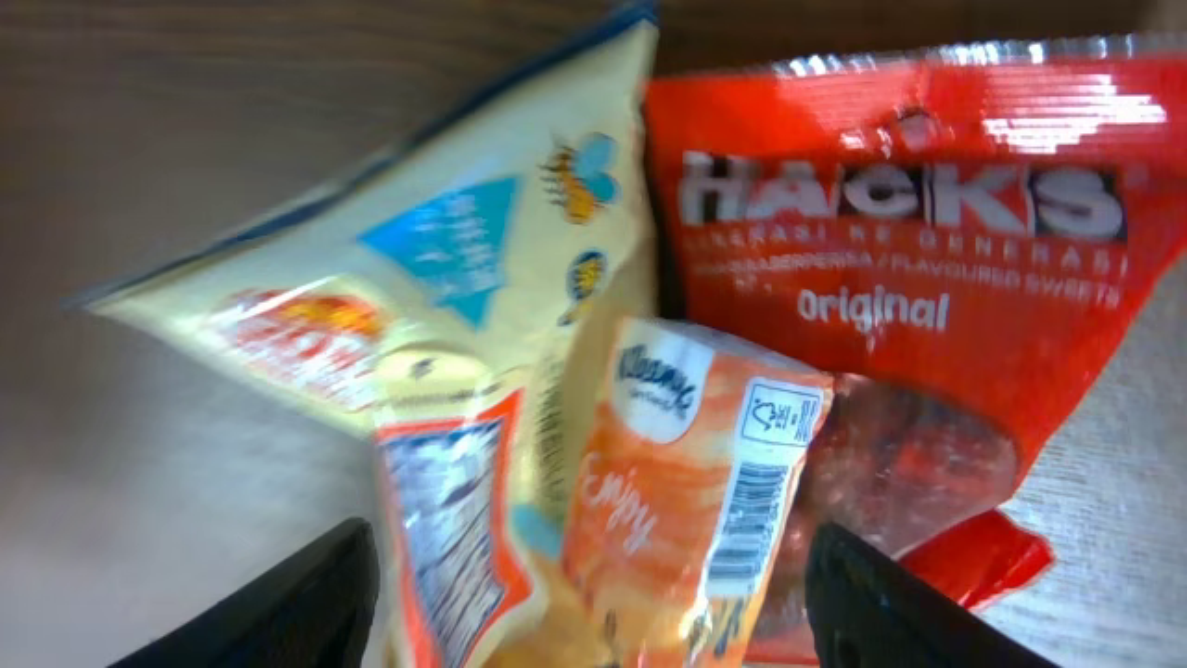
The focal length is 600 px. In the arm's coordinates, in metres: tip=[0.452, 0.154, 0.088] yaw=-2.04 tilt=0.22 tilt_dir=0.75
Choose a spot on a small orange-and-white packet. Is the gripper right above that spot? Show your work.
Small orange-and-white packet: at (714, 407)
Spot straight below the gripper: (628, 422)
Error right in the image ~ 0.019 m
Error up in the image ~ 0.007 m
Image right, in the arm's axes = (cos(yaw), sin(yaw)) = (cos(-2.04), sin(-2.04)) = (-0.452, -0.892)
Image up, in the arm's axes = (-sin(yaw), cos(yaw)) = (0.892, -0.452)
Move = error right * image right + error up * image up = 0.019 * (-0.452, -0.892) + 0.007 * (0.892, -0.452) = (-0.002, -0.020) m
New position = tip + move = (0.452, 0.154) + (-0.002, -0.020) = (0.450, 0.134) m
Distance to move = sqrt((-0.002)**2 + (-0.020)**2) = 0.02010 m
Lined up (within 0.02 m)? 0.02010 >= 0.02, so no
